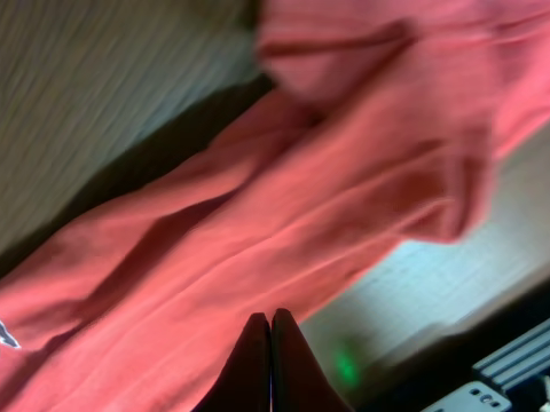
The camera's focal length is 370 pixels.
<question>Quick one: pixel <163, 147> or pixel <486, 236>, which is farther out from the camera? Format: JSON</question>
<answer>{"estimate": "pixel <486, 236>"}</answer>
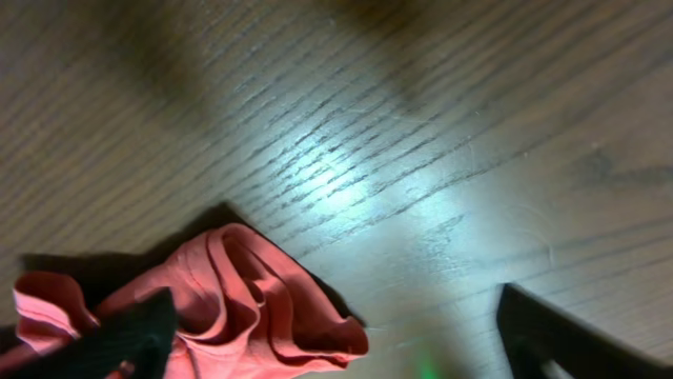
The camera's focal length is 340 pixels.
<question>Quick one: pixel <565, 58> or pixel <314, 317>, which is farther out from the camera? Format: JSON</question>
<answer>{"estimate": "pixel <314, 317>"}</answer>
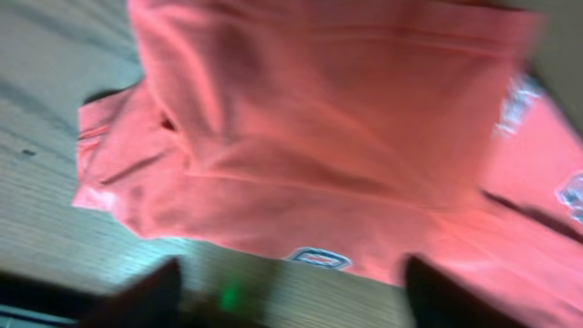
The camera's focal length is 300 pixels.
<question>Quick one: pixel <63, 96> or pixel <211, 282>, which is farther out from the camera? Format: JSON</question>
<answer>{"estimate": "pixel <211, 282>"}</answer>
